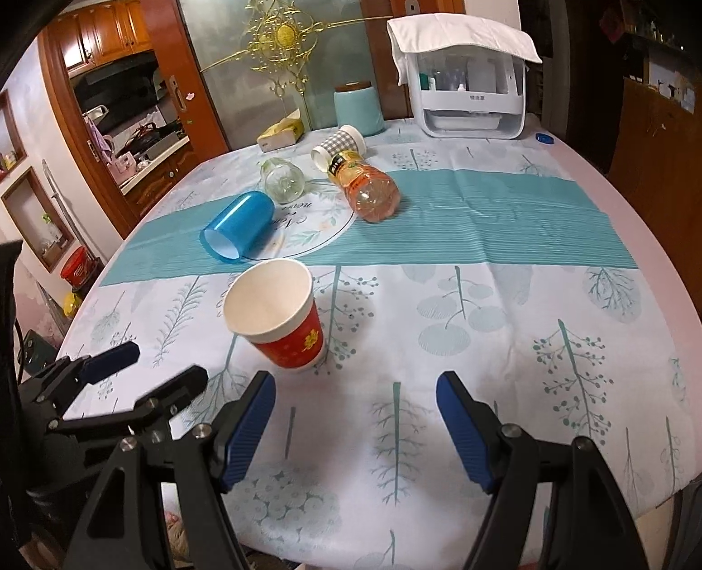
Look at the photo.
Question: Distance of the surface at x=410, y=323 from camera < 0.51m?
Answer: Yes

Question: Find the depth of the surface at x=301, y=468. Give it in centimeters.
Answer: 17.0cm

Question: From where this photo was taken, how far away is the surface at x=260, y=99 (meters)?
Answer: 0.692m

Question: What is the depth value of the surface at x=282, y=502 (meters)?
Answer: 0.152m

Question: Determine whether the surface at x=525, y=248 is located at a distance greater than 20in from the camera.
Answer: No

